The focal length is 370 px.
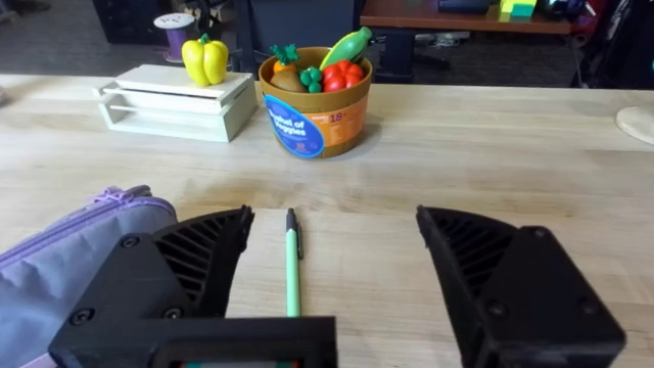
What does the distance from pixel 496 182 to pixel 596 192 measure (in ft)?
0.35

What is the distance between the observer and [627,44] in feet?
5.96

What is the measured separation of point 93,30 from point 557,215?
4.37 metres

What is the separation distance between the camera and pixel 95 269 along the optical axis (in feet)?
0.89

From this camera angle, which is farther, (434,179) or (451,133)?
(451,133)

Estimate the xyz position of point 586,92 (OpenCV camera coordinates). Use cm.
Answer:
(41.3, -14.0, 60.4)

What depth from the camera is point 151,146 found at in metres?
0.50

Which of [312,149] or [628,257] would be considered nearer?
[628,257]

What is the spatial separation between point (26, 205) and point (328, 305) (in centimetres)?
36.1

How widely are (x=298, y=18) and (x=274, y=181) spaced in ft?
3.53

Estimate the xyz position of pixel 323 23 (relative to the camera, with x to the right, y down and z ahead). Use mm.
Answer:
(-28, -566, 1356)

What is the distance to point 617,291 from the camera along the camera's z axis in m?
0.32

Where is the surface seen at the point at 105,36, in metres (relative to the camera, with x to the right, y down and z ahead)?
(-2.076, -1.316, 3.437)

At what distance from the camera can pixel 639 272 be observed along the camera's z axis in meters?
0.34

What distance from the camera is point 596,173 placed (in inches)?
17.55

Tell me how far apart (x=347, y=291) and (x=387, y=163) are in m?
0.19

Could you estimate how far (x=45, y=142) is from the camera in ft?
1.68

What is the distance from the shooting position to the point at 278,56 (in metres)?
0.46

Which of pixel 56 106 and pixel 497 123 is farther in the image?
pixel 56 106

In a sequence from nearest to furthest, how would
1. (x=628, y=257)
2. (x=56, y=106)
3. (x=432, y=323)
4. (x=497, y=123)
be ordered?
(x=432, y=323)
(x=628, y=257)
(x=497, y=123)
(x=56, y=106)

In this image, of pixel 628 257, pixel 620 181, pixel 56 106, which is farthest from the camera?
pixel 56 106

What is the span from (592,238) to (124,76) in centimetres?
62.0

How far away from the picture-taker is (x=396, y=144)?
1.635 feet
